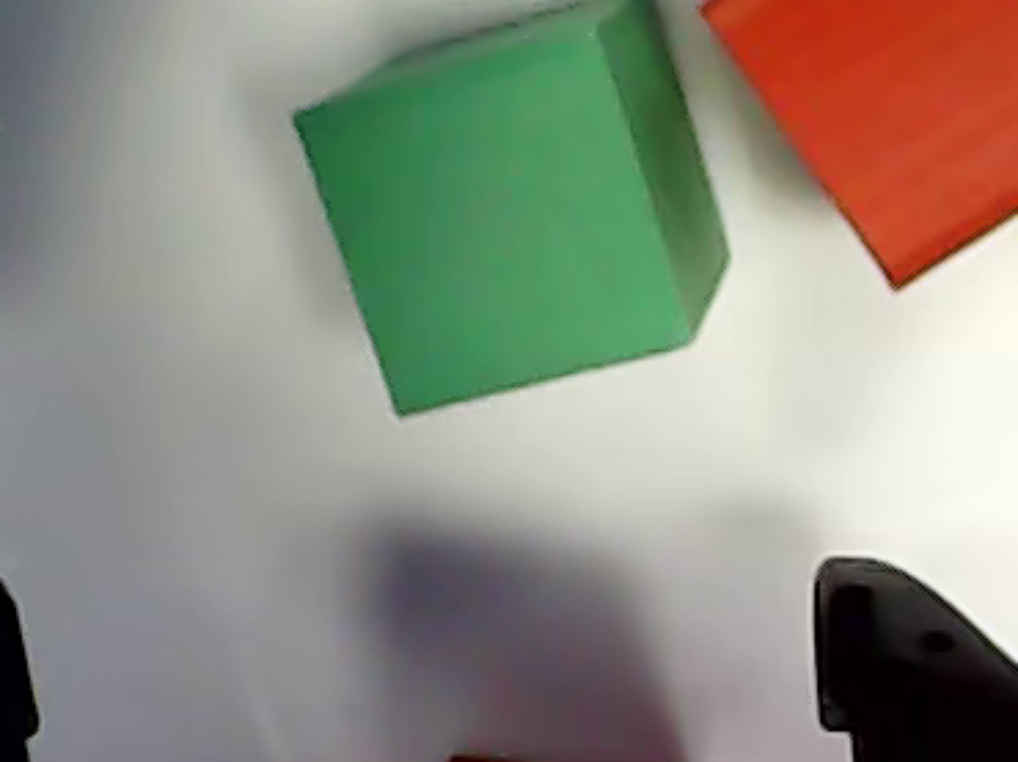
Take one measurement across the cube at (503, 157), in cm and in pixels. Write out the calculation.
True size ~ 2.2 cm
Edges: (469, 40), (568, 372)
Size in the image = sqrt((568 - 469)**2 + (372 - 40)**2) = 346 px
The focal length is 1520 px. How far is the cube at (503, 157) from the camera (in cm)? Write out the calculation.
Depth = focal length * true size / size in the image = 1520 * 2.2 / 346 = 9.7 cm
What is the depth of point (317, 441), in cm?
12.2
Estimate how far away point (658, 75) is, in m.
0.10
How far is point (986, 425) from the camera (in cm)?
11.0
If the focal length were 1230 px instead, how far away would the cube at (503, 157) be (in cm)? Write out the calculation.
Depth = focal length * true size / size in the image = 1230 * 2.2 / 346 = 7.8 cm
